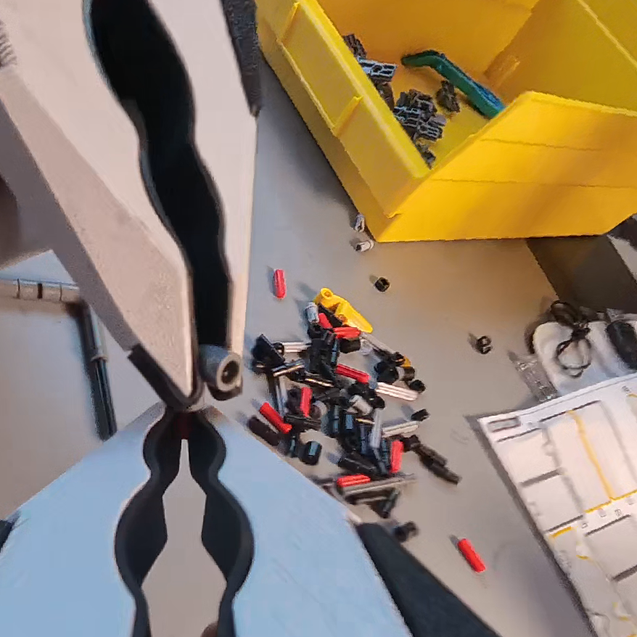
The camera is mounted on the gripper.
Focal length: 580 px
1. Is the small red pin @ 276,419 out past 0.16 meters from the camera?
Yep
2. Looking at this photo, what's the depth of pixel 447,182 (m)? Number only.
0.349
3. What is the distance between the camera and pixel 392,302 (m)? Number only.
0.356
4. What is the depth value of pixel 125,240 (m)? Number only.
0.110
5. What depth does the camera see pixel 152,482 at (m)? Number only.
0.097
